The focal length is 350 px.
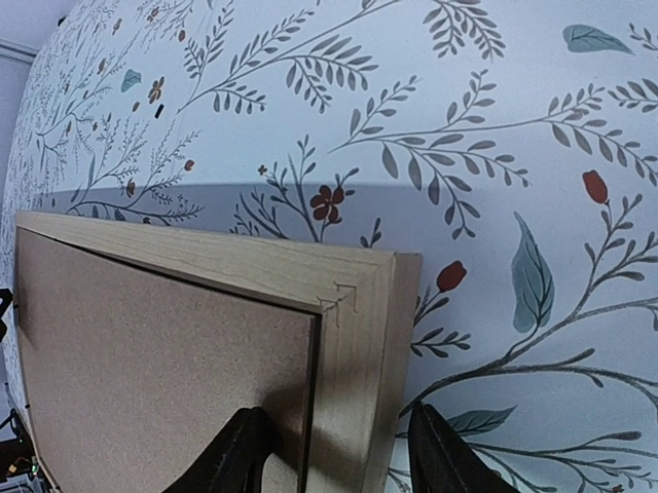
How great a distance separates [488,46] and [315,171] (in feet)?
0.240

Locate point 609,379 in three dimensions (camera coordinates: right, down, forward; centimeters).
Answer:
(7.9, 3.8, 7.2)

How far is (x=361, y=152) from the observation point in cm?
11.2

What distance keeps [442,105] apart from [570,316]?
73 mm

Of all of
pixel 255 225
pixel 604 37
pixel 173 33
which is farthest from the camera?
pixel 173 33

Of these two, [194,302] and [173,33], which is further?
[173,33]

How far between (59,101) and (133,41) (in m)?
0.186

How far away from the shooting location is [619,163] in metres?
0.073

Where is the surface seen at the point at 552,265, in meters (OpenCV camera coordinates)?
(0.061, 0.006, 0.083)

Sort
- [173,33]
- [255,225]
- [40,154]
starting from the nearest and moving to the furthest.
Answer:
1. [255,225]
2. [173,33]
3. [40,154]

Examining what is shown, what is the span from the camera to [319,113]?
0.398 feet

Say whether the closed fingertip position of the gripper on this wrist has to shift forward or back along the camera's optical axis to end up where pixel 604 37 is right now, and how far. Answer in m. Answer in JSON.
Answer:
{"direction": "back", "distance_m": 0.021}

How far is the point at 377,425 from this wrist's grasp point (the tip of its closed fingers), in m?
0.015

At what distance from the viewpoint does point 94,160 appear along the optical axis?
0.713 feet

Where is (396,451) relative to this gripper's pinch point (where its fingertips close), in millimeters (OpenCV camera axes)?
(21, 17, 9)

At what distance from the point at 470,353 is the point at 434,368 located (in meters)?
0.012

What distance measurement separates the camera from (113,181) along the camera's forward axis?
0.196m

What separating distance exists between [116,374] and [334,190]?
0.451 feet

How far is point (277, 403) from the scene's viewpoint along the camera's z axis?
0.311 feet

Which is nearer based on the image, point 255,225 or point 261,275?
point 261,275

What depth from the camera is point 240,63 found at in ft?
0.470

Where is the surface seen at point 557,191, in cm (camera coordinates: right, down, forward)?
(6.3, -1.5, 8.3)

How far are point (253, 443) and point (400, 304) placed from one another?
56 millimetres

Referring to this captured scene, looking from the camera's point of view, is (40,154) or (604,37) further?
(40,154)

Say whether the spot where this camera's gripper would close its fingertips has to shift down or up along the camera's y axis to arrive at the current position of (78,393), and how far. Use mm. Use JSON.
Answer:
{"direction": "down", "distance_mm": 47}

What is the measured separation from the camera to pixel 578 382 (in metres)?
0.077

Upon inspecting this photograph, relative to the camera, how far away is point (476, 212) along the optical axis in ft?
0.309
